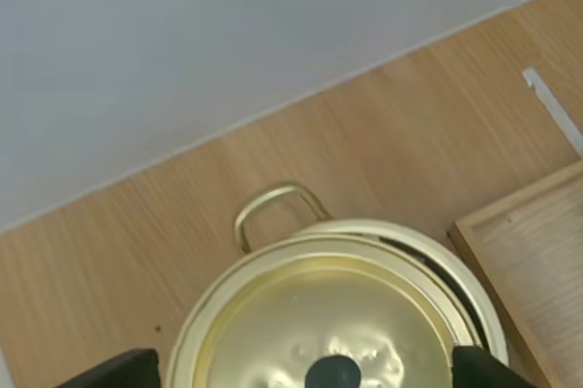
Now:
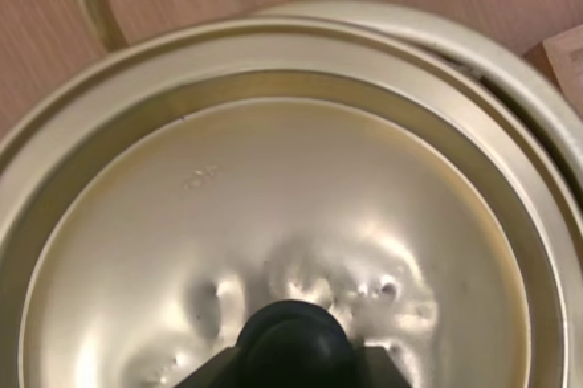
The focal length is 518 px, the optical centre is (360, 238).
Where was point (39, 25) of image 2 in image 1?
[190, 236]
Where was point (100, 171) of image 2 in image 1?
[240, 303]
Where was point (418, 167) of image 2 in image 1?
[384, 291]
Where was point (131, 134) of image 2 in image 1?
[253, 286]
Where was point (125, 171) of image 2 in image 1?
[250, 303]
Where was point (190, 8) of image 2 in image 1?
[267, 220]
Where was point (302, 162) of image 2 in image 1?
[329, 293]
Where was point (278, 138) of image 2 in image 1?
[318, 283]
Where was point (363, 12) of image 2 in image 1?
[353, 224]
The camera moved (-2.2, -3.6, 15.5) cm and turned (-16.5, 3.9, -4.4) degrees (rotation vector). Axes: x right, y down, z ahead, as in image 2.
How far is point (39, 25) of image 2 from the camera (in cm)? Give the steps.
Same point in image 1: (190, 236)
Lens distortion: small
Without the rotation = (190, 236) rotated by (16.5, -3.9, 4.4) degrees = (147, 65)
Parallax in x = 147 − 39 = 108 px
Pixels from centre = 147 − 360 = -213 px
Depth = (focal length × move right − pixels from centre × move ahead) / parallax = (518 × (-2.2) − (-213) × 15.5) / 108 = (-1139.6 − (-3301.5)) / 108 = 2161.9 / 108 = 20.0 cm
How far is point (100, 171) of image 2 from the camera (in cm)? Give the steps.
Same point in image 1: (240, 303)
Lens distortion: small
Without the rotation = (240, 303) rotated by (16.5, -3.9, 4.4) degrees = (202, 141)
Parallax in x = 202 − 100 = 102 px
Pixels from centre = 202 − 360 = -158 px
Depth = (focal length × move right − pixels from centre × move ahead) / parallax = (518 × (-2.2) − (-158) × 15.5) / 102 = (-1139.6 − (-2449)) / 102 = 1309.4 / 102 = 12.8 cm
